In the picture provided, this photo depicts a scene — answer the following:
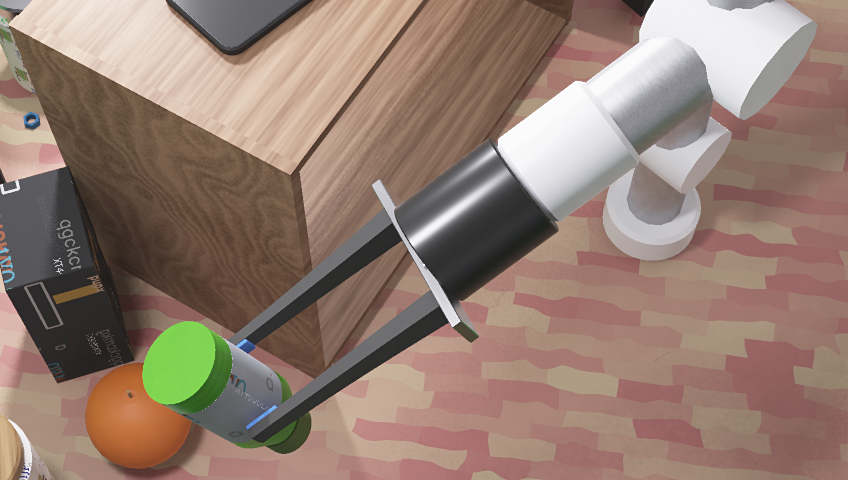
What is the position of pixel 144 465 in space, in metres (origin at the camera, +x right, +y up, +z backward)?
(-0.207, -0.167, -1.039)

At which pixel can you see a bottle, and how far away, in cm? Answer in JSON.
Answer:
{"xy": [218, 386], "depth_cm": 69.7}

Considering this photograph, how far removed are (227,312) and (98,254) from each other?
0.110m

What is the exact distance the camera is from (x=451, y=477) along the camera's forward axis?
1.071 metres

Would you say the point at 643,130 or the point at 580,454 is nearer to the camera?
the point at 643,130

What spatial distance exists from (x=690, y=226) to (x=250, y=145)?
43.9 centimetres

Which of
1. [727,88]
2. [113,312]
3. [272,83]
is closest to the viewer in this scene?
[727,88]

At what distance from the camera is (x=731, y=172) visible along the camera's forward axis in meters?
1.205

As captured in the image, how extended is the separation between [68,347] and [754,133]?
0.606m

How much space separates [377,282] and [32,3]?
1.228 feet

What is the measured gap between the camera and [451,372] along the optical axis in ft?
3.651

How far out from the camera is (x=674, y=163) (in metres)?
1.039

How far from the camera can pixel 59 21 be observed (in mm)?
887

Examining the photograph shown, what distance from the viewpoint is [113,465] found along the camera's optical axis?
1073 mm

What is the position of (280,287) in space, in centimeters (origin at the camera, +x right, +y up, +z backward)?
(-10.1, -3.4, -99.0)

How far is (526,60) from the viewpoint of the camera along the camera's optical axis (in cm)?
124.9

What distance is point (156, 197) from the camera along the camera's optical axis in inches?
38.71

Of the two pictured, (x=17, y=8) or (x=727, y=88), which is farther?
(x=17, y=8)
